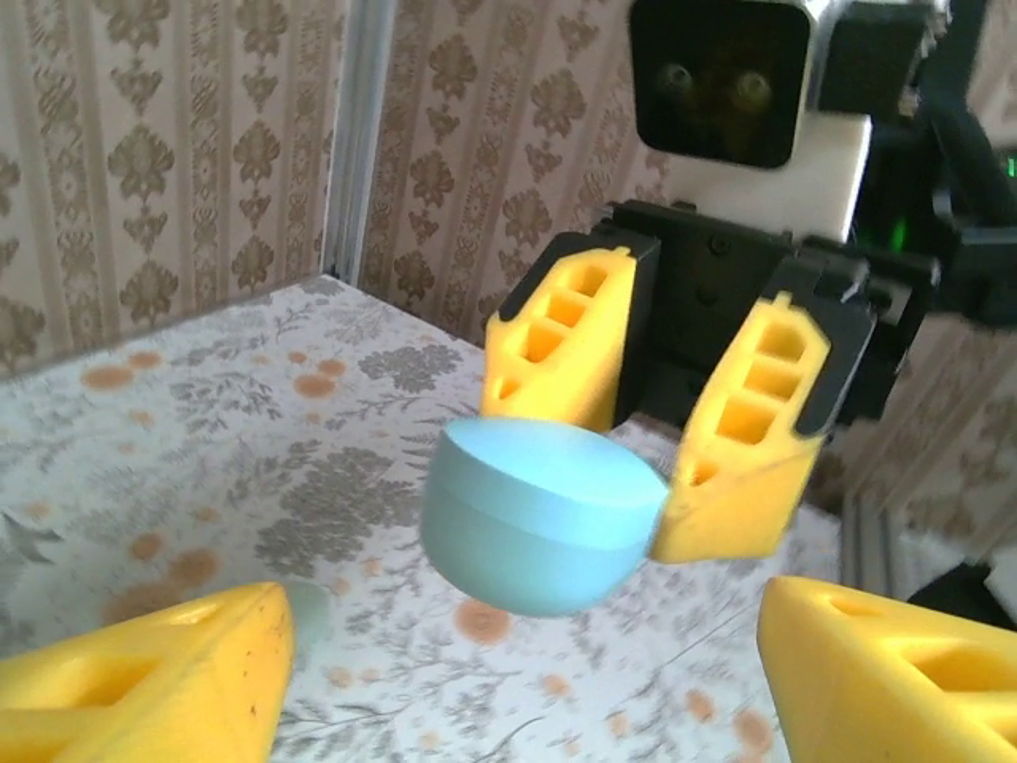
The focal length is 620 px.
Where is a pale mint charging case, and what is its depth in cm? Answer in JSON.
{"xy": [542, 512], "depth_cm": 9.5}
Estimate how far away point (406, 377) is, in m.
0.684
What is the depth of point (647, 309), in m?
0.182
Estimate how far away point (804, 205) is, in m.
0.165
